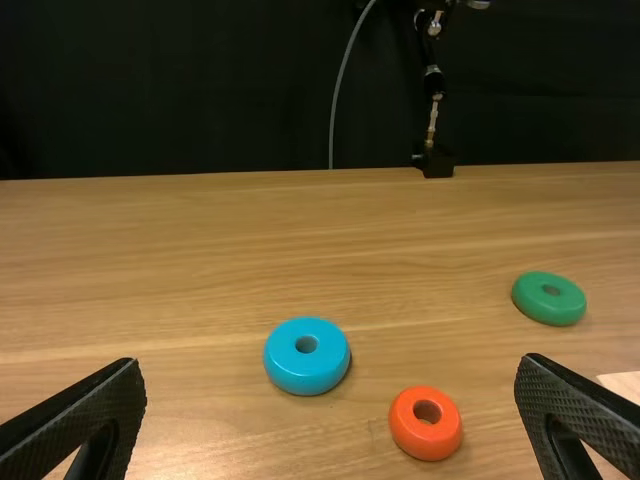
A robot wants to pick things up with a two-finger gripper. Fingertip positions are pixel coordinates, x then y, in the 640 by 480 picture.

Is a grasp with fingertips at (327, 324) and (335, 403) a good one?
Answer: Yes

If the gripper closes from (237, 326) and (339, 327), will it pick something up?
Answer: No

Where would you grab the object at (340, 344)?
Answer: [[250, 361], [363, 361]]

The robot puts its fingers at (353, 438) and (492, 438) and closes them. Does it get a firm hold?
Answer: Yes

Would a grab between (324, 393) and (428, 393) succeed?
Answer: No

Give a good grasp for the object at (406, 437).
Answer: [[372, 410], [477, 453]]

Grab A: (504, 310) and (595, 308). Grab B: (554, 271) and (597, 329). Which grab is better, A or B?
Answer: A

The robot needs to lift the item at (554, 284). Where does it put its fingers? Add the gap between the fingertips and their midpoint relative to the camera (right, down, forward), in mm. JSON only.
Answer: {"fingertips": [[499, 286], [596, 323]], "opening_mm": 80, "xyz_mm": [196, 58, 343]}

